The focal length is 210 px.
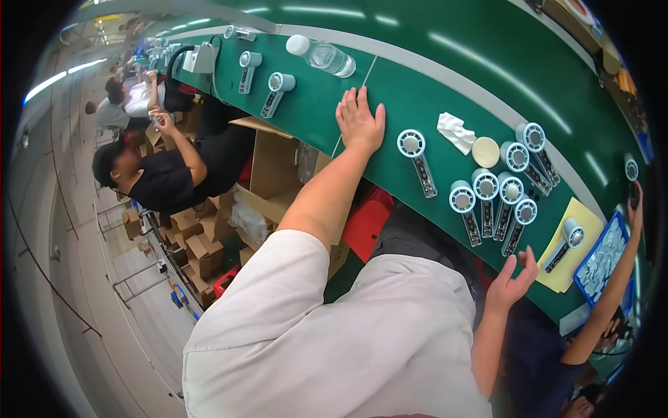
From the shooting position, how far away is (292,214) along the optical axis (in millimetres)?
317

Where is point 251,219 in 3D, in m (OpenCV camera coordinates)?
(-0.633, 0.054, 1.574)

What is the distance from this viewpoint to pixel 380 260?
524 mm

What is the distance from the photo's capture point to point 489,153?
1.129 feet

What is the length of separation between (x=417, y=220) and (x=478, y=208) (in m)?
0.278

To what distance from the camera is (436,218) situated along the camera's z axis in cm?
47.6

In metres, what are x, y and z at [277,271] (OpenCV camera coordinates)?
(-0.063, 0.066, 0.229)

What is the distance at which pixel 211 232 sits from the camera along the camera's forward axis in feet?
5.979

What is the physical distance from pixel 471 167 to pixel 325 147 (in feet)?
1.248

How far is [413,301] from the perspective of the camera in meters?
0.258

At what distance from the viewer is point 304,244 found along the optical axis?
0.265 metres

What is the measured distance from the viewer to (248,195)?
0.934m

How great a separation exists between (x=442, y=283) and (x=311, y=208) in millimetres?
322

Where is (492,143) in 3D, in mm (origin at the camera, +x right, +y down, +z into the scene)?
(327, -142, 333)

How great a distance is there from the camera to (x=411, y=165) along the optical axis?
0.460m
